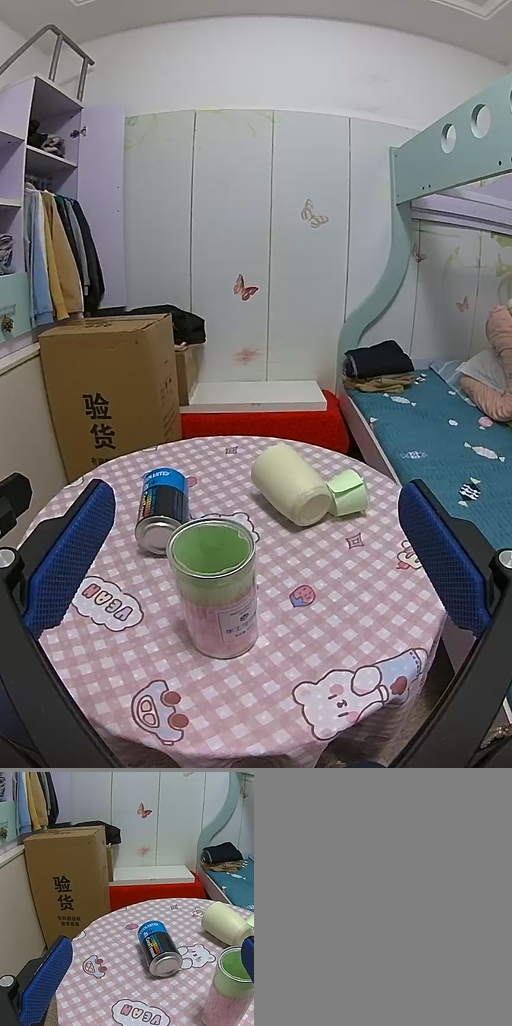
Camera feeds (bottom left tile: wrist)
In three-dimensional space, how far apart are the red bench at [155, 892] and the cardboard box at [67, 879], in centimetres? 67.8
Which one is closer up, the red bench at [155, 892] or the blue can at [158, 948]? blue can
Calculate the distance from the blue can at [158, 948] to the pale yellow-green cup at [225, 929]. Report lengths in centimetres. 16.7
